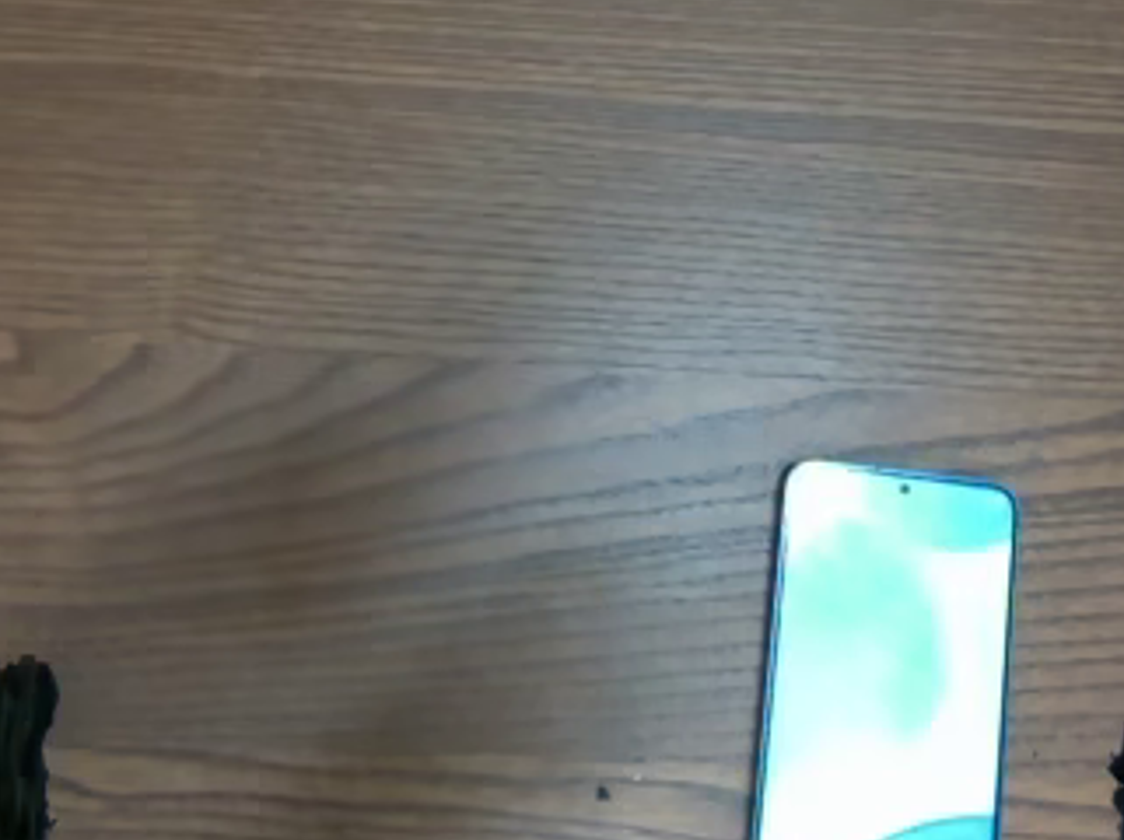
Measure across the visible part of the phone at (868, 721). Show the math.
True span ≈ 7.4 cm
Edge pixels: (765, 715), (1002, 731)
Span in the image = sqrt((1002 - 765)^2 + (731 - 715)^2) = 238 px
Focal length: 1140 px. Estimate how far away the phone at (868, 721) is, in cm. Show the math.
Depth = focal length * true span / span in the image = 1140 * 7.4 / 238 = 35.4 cm
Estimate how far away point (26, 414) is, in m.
0.35
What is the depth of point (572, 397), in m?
0.36
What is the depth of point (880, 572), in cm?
35.2
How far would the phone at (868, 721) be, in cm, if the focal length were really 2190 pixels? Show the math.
Depth = focal length * true span / span in the image = 2190 * 7.4 / 238 = 68.1 cm
